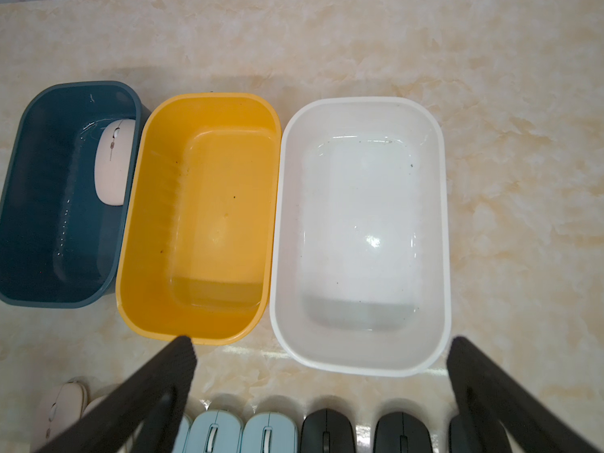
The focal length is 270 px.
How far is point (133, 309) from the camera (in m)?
0.28
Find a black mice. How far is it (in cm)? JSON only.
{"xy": [328, 434], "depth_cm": 26.7}
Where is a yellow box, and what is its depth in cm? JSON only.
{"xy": [194, 273], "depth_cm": 33.3}
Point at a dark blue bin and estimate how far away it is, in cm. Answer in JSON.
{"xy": [54, 254], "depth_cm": 35.6}
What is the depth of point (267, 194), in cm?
34.0
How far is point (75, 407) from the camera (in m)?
0.31
